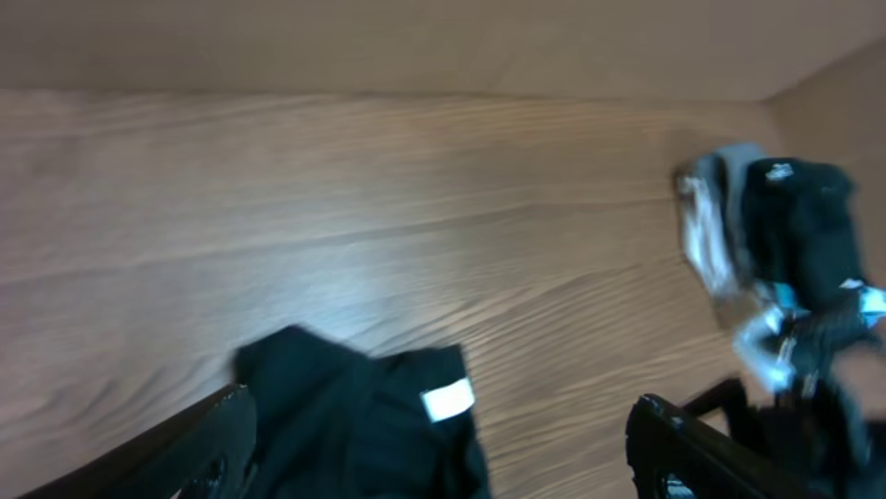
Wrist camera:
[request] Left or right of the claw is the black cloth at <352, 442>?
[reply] left
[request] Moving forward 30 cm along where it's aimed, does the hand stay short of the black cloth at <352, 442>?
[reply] no
